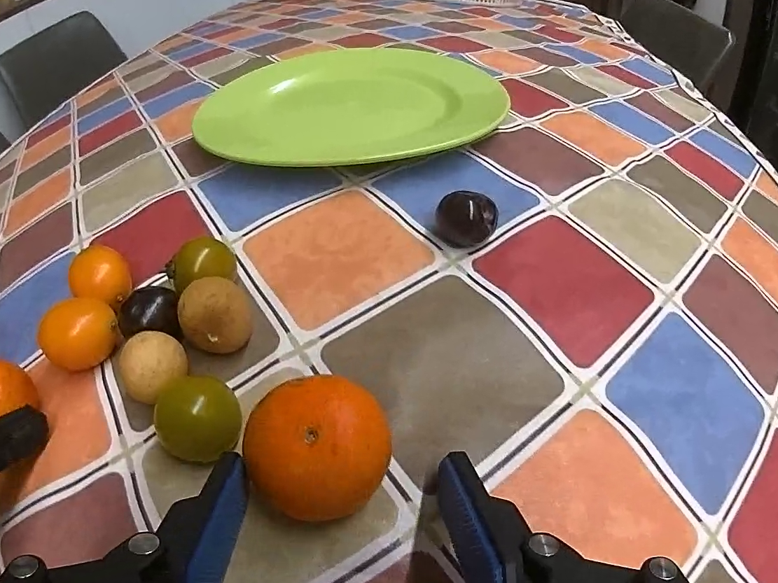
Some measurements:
**Question:** Using clock directions with 12 straight ahead, is the green fruit at pixel <198, 416> nearer 9 o'clock or 3 o'clock for someone behind the camera facing the same way?
**Answer:** 9 o'clock.

**Question:** If something is placed just right of the orange at pixel <319, 435> in the picture, is it on the side of the orange at pixel <319, 435> that faces the green fruit at pixel <198, 416>?
**Answer:** No.

